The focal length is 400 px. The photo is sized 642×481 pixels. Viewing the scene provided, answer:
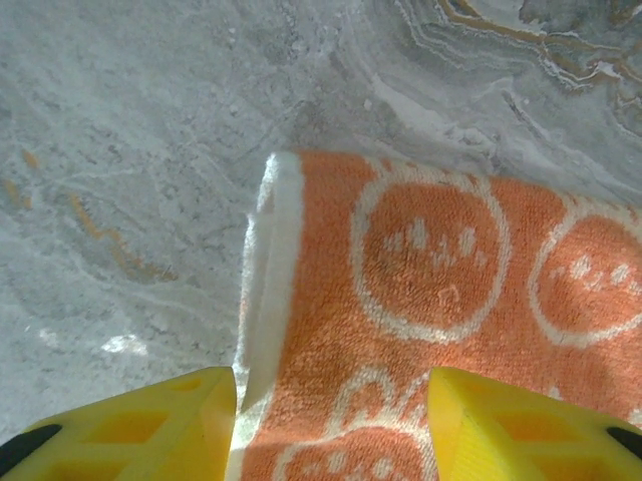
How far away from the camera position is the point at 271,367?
0.10 m

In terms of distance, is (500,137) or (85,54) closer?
(85,54)

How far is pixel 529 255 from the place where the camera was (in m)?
0.11

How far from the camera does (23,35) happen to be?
0.09 m

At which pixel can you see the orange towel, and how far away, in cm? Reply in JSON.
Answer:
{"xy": [441, 261], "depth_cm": 10.6}

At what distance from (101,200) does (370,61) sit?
0.08m

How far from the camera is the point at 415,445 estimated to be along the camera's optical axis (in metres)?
0.12

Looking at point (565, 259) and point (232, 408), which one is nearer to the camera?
point (232, 408)

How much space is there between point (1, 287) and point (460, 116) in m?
0.14

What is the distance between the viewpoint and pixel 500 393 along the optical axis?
0.08m

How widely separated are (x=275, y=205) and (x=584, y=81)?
0.11 m

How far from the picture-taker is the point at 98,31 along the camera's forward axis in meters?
0.09

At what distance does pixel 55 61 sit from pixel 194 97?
3.2cm

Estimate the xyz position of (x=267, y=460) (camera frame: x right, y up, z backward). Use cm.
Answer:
(-1.6, -6.1, -10.8)

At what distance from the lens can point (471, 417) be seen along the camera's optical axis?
0.07 m

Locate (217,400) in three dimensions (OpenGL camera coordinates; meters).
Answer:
(-0.023, -0.033, -0.081)

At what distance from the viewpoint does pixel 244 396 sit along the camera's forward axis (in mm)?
99
